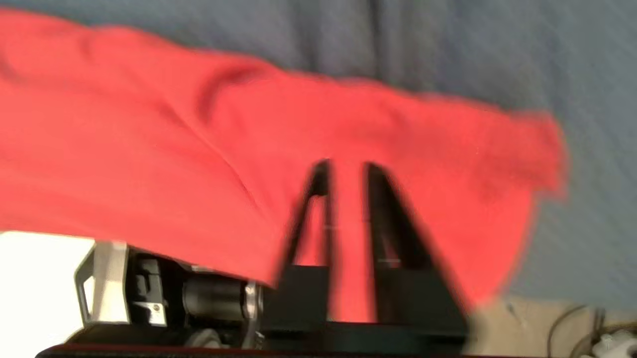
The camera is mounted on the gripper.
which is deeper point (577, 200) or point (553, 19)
Farther: point (577, 200)
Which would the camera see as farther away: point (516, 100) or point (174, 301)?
Point (174, 301) is deeper.
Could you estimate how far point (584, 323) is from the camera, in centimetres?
Its depth is about 82.3 centimetres.
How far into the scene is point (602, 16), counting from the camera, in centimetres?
It's 13.2 centimetres away.
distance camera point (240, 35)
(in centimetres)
It's 16.1 centimetres away.
